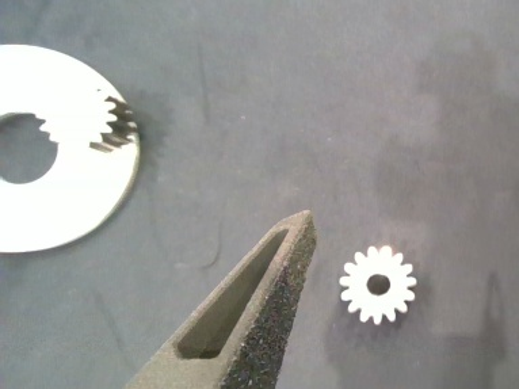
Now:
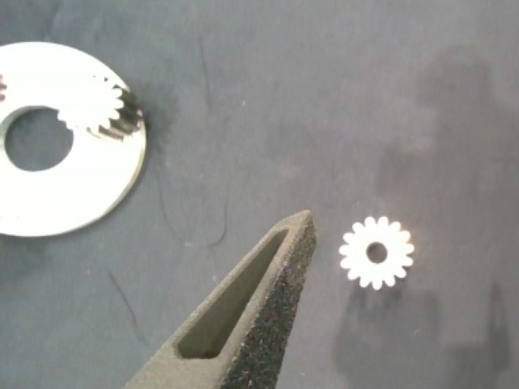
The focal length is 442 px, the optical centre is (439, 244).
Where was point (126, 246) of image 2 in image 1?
[114, 264]
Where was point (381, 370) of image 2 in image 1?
out of view
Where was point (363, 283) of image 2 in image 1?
[362, 315]
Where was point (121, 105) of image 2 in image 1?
[113, 118]
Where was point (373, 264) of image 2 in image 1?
[374, 297]
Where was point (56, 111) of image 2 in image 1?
[41, 121]
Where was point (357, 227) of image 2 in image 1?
[358, 257]
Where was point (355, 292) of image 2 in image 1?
[354, 321]
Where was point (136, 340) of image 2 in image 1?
[121, 365]
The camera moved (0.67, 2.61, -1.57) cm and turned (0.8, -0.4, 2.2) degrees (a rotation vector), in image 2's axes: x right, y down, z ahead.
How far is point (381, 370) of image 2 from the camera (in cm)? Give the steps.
Same point in image 1: out of view, so can't triangulate
Estimated depth ≈ 32.9 cm
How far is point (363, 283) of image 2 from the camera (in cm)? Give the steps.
Same point in image 1: (362, 315)
Lens distortion: small
Without the rotation = (362, 315) rotated by (-0.8, 0.4, -2.2) degrees = (368, 324)
Disparity in y = 324 − 283 = 41 px
Pixels from centre = 324 − 244 = 80 px
Depth = (focal length × move down − pixels from centre × move ahead) ÷ disparity = (442 × 2.61 − 80 × (-1.57)) ÷ 41 = (1153.62 − (-125.6)) ÷ 41 = 1279.22 ÷ 41 = 31.2 cm
